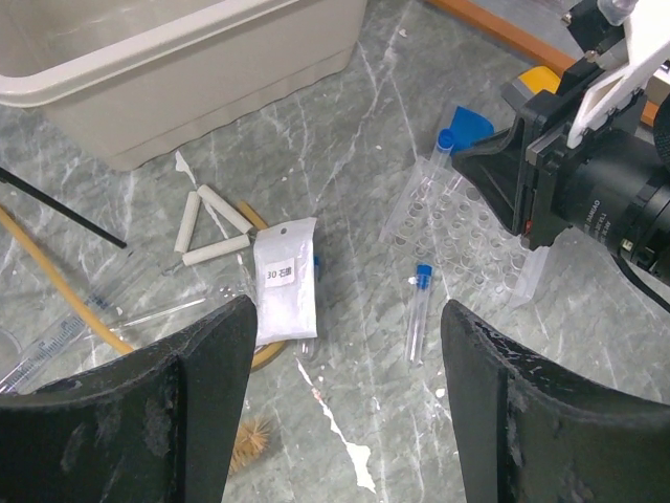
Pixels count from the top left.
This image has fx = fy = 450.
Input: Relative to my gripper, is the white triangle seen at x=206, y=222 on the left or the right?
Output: left
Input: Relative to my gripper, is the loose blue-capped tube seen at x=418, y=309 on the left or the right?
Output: right
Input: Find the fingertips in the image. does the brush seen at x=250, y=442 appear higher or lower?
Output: lower
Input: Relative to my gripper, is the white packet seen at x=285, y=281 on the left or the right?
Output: left
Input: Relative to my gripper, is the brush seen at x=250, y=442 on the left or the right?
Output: left
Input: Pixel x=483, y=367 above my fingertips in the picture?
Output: no
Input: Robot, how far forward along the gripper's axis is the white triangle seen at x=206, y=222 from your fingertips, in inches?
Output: 7.2
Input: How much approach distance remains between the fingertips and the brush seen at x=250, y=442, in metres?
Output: 0.017
